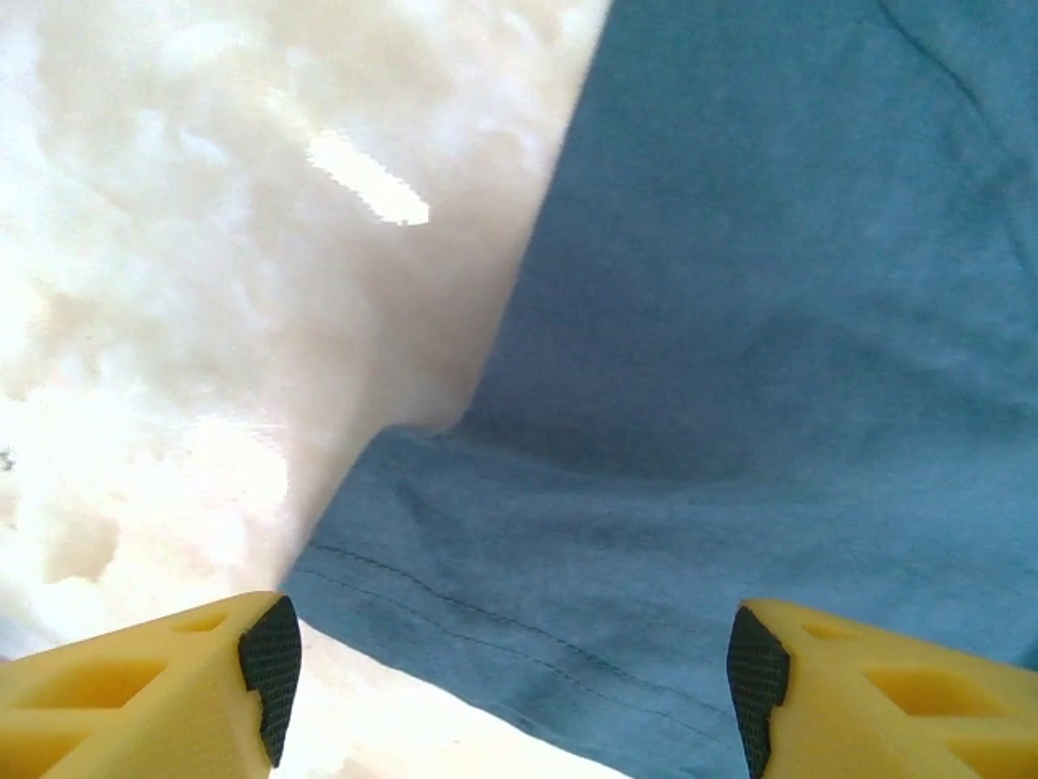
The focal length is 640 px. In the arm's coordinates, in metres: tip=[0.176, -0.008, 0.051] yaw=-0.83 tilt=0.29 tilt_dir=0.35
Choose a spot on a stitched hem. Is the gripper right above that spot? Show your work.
Stitched hem: at (537, 632)
Where the gripper would land: (490, 518)
Offset right in the image ≈ 0.010 m
Offset up in the image ≈ -0.027 m
Image right, in the arm's axes = (cos(yaw), sin(yaw)) = (cos(-0.83), sin(-0.83)) = (0.675, -0.738)
Image up, in the arm's axes = (-sin(yaw), cos(yaw)) = (0.738, 0.675)
Move = offset right × image right + offset up × image up = 0.010 × (0.675, -0.738) + (-0.027) × (0.738, 0.675) = (-0.013, -0.026) m
Target = tip + move = (0.176, -0.008) + (-0.013, -0.026) = (0.163, -0.034) m
Length of the move = √((-0.013)² + (-0.026)²) = 0.029 m
Lined up (within 0.02 m)? 0.029 ≥ 0.02, so no
